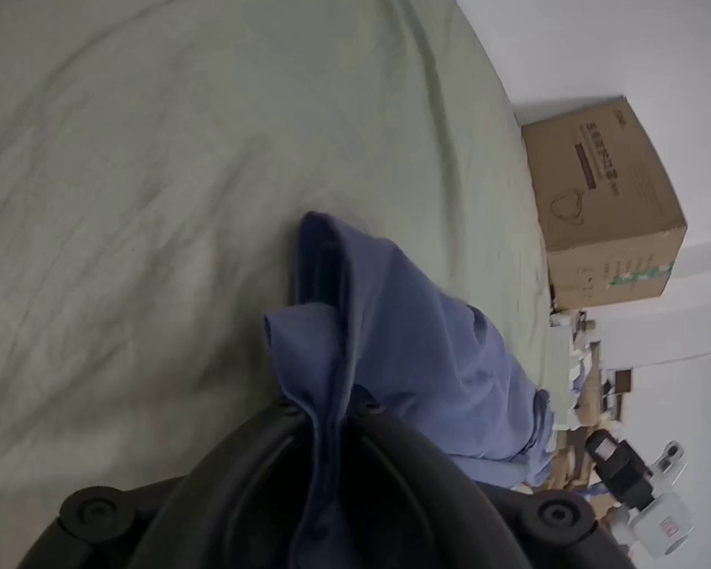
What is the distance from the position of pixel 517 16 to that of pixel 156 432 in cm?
121.2

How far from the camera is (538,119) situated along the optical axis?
103.2 centimetres

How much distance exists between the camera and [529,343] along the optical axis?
47.0 centimetres

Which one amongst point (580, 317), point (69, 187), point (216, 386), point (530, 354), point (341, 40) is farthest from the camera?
point (580, 317)

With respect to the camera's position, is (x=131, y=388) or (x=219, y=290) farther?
(x=219, y=290)

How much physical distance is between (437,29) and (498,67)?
761 mm

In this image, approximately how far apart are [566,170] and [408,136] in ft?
3.381

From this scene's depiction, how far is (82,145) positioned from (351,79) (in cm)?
14.5

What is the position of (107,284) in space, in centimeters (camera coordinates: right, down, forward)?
(-6.1, 0.1, 6.1)

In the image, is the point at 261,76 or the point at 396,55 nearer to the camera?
the point at 261,76

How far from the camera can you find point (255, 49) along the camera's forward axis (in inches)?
3.98

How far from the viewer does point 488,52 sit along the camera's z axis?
82.3 cm

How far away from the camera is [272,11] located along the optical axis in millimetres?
108

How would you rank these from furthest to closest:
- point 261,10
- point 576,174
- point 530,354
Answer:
point 576,174 > point 530,354 > point 261,10

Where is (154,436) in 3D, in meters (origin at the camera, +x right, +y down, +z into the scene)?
(-0.052, 0.042, 0.066)

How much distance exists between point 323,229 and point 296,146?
36 mm

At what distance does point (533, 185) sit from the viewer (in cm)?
96.5

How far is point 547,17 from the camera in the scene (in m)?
0.633

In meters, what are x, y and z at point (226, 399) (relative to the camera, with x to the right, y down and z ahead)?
(-0.038, 0.035, 0.085)

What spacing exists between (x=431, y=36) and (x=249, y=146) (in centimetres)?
35.9

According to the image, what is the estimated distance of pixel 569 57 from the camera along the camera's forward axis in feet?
2.421

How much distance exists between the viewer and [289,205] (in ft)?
0.365

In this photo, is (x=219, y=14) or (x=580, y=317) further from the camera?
(x=580, y=317)
